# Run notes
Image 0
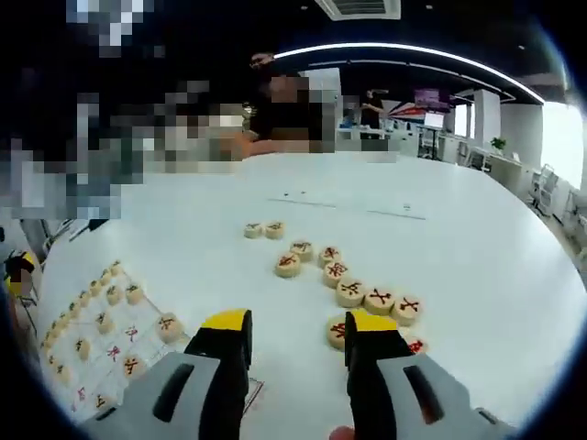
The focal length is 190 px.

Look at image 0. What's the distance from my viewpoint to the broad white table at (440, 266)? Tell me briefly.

I'd estimate 17.1 centimetres.

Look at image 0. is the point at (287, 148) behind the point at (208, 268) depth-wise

Yes.

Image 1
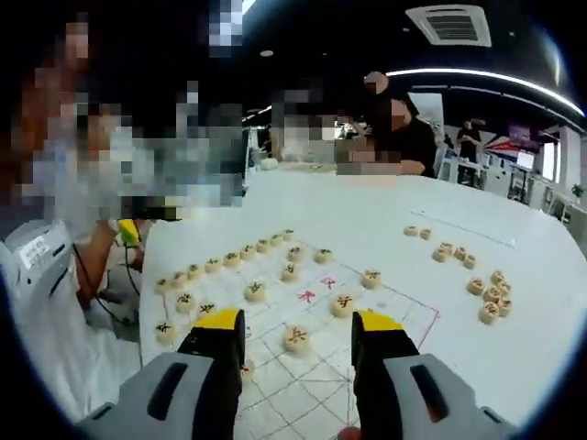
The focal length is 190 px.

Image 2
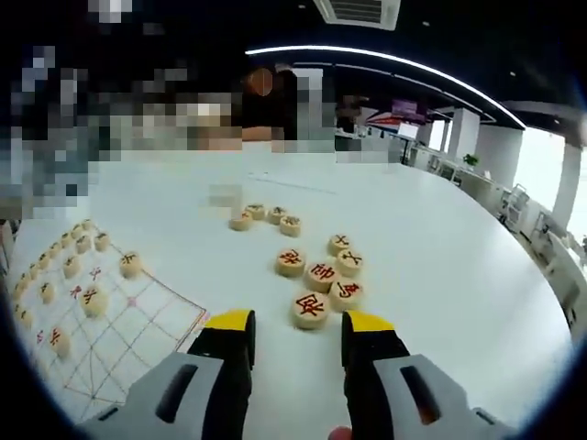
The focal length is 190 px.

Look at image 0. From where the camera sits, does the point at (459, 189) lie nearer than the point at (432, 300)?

No.

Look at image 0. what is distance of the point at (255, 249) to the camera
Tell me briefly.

The depth is 23.4 centimetres.

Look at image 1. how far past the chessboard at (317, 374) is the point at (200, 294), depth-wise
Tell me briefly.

The point at (200, 294) sits 10.1 centimetres further back.

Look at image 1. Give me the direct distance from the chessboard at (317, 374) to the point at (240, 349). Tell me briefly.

That's roughly 9.1 centimetres.

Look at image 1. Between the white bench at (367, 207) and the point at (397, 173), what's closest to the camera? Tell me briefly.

That would be the white bench at (367, 207).

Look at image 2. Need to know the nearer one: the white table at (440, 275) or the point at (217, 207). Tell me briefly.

I'd say the white table at (440, 275).

